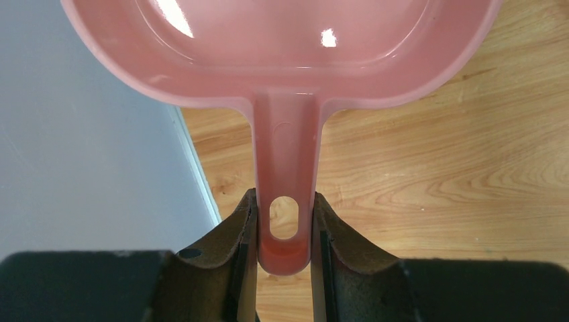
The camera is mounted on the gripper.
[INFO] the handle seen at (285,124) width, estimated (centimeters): 2.3
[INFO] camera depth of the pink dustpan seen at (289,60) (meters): 0.121
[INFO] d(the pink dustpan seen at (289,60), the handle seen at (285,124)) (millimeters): 33
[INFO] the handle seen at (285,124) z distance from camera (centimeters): 10.6
